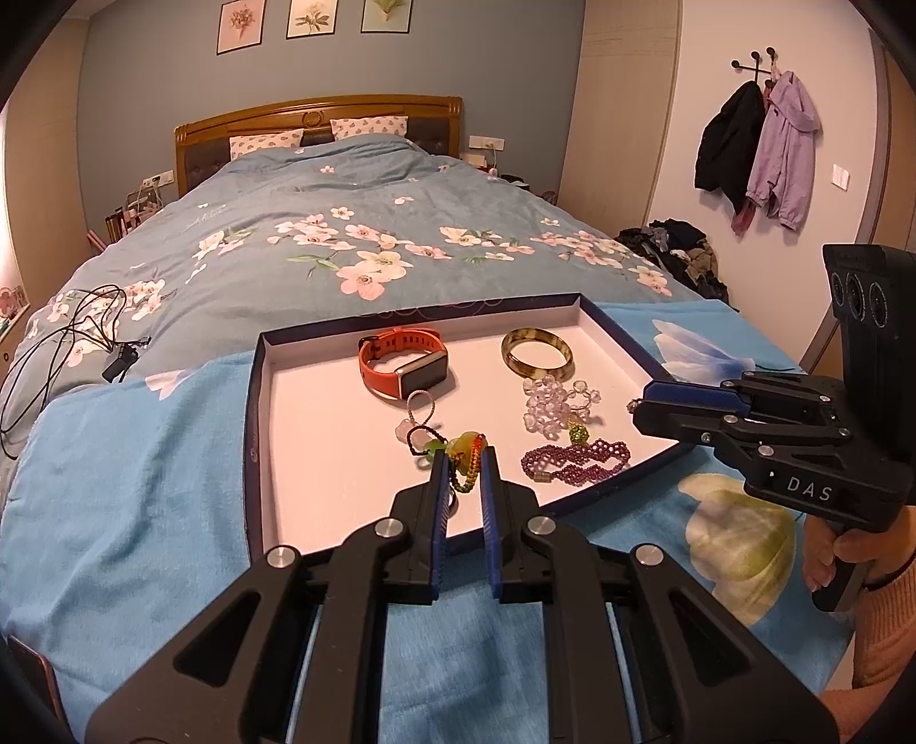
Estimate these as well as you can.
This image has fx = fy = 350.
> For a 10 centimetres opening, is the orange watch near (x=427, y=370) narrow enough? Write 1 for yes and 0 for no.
1
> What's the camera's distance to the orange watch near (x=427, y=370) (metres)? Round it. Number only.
0.24
